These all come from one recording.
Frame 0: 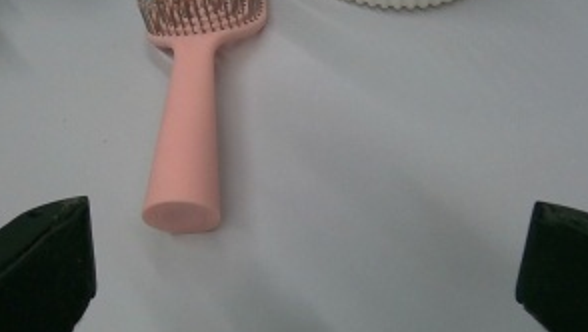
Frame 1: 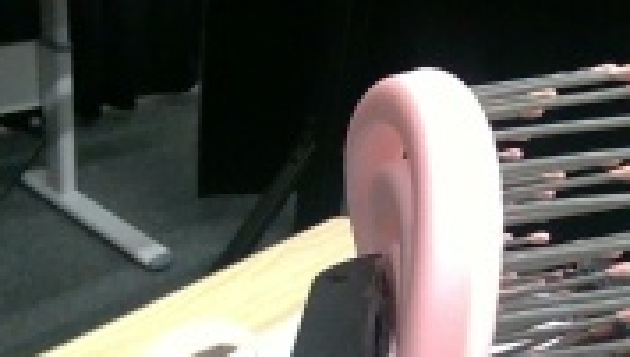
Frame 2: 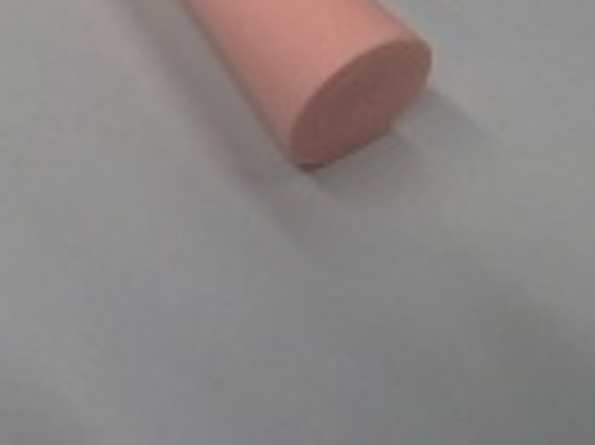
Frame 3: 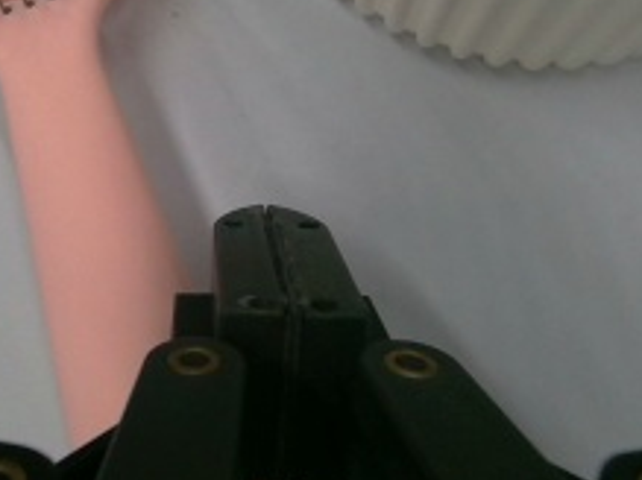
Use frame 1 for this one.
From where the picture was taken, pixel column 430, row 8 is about 1565 mm away.
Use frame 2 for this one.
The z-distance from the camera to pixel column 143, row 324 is 171 mm.
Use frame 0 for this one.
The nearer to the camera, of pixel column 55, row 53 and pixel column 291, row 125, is pixel column 291, row 125.
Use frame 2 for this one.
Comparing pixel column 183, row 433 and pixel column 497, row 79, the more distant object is pixel column 497, row 79.
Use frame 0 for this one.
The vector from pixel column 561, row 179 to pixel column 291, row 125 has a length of 118 mm.
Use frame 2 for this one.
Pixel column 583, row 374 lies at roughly 171 mm from the camera.
